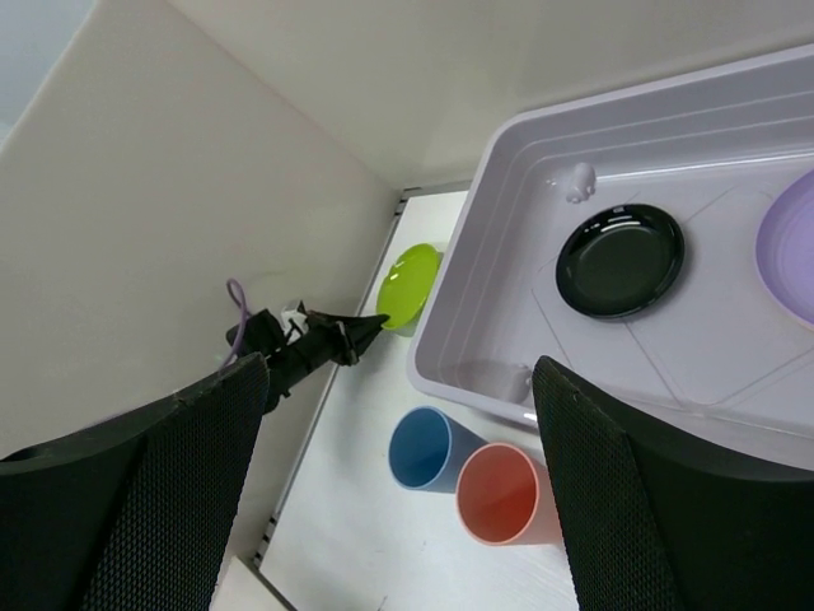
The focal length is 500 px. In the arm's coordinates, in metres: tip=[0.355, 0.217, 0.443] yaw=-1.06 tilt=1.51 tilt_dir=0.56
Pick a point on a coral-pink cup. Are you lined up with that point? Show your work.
Coral-pink cup: pixel (504, 495)
Going straight down, the gripper lands at: (743, 552)
Offset right in the image: about -0.179 m
Offset up in the image: about 0.063 m
Image right, in the arm's axes = (cos(yaw), sin(yaw)) = (cos(-1.06), sin(-1.06)) = (0.489, -0.872)
Image up, in the arm's axes = (-sin(yaw), cos(yaw)) = (0.872, 0.489)
Move = offset right * image right + offset up * image up = -0.179 * (0.489, -0.872) + 0.063 * (0.872, 0.489) = (-0.033, 0.187) m
New position = tip + move = (0.355, 0.217) + (-0.033, 0.187) = (0.322, 0.404) m
Distance to move = sqrt((-0.033)^2 + 0.187^2) = 0.190 m
Lined up (within 0.02 m)? 0.190 >= 0.02, so no
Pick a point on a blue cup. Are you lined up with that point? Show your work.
Blue cup: pixel (430, 446)
Going straight down, the gripper lands at: (743, 552)
Offset right in the image: about -0.262 m
Offset up in the image: about 0.128 m
Image right, in the arm's axes = (cos(yaw), sin(yaw)) = (cos(-1.06), sin(-1.06)) = (0.489, -0.872)
Image up, in the arm's axes = (-sin(yaw), cos(yaw)) = (0.872, 0.489)
Move = offset right * image right + offset up * image up = -0.262 * (0.489, -0.872) + 0.128 * (0.872, 0.489) = (-0.017, 0.291) m
New position = tip + move = (0.355, 0.217) + (-0.017, 0.291) = (0.338, 0.508) m
Distance to move = sqrt((-0.017)^2 + 0.291^2) = 0.291 m
Lined up (within 0.02 m)? 0.291 >= 0.02, so no
